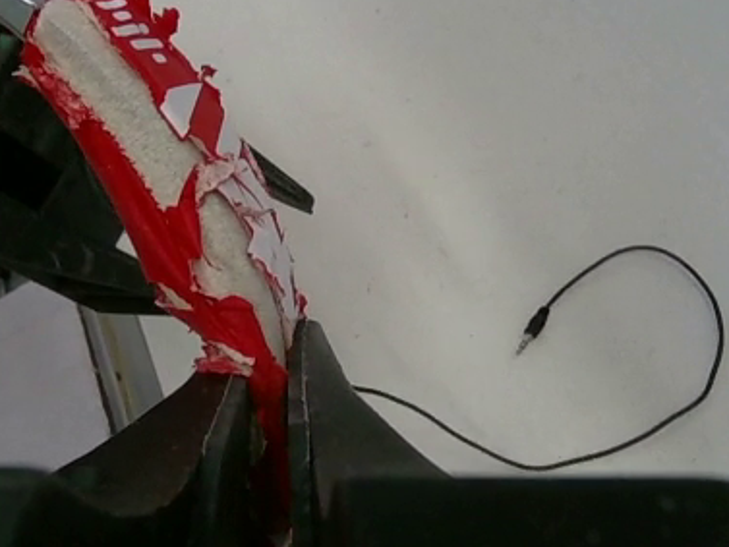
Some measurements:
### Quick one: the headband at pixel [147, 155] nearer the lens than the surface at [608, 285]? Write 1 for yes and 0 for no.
1

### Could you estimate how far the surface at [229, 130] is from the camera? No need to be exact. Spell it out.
One hundred thirteen millimetres.

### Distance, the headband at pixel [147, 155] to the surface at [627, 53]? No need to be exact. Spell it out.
Four hundred eighty-five millimetres.

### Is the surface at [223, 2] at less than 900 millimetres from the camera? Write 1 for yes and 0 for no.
1

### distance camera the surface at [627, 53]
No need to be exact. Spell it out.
Five hundred twenty-two millimetres.

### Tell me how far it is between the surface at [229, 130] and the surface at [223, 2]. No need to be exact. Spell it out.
Five hundred eighty-eight millimetres.

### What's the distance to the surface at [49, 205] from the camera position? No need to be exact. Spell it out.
Two hundred seventy-seven millimetres.

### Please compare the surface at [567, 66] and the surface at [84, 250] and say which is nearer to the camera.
The surface at [84, 250].

